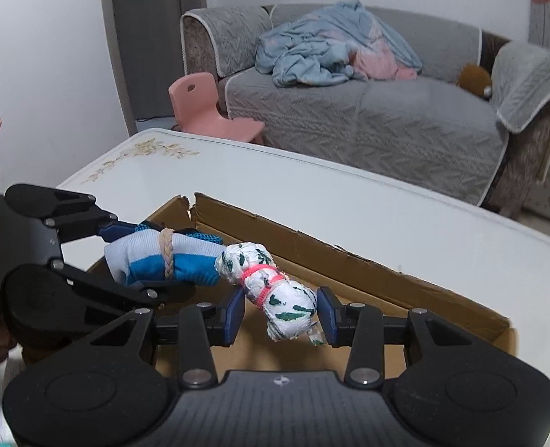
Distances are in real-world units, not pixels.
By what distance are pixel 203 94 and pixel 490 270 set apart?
1.116 meters

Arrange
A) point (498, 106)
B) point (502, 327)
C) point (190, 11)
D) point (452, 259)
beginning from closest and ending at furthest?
point (502, 327) → point (452, 259) → point (498, 106) → point (190, 11)

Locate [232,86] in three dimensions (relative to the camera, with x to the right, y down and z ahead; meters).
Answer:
(-0.185, -0.585, 1.101)

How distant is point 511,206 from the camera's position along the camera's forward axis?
2.621ft

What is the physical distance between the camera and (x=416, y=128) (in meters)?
0.825

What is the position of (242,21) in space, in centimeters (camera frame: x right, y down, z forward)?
(-15.9, -95.4, 108.8)

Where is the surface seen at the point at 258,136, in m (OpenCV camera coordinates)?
(-0.065, -0.342, 1.087)

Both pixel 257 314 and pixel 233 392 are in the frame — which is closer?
pixel 233 392

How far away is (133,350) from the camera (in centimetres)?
6.4

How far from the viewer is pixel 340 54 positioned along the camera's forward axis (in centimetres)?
94.7

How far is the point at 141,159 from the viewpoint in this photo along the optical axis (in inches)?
18.74

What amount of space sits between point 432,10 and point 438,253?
138.6cm

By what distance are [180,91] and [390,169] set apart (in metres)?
0.826

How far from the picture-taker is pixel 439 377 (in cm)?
4.9

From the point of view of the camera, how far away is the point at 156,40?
149.5cm

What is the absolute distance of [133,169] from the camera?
45.2 cm

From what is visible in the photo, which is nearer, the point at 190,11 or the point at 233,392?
the point at 233,392

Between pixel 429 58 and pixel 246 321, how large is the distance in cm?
139.7

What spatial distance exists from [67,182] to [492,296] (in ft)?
2.257

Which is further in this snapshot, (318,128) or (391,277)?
(318,128)

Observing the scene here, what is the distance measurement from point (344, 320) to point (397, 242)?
0.723 feet

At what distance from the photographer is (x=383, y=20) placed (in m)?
1.050

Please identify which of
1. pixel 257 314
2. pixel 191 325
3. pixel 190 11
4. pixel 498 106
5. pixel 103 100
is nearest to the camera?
pixel 191 325
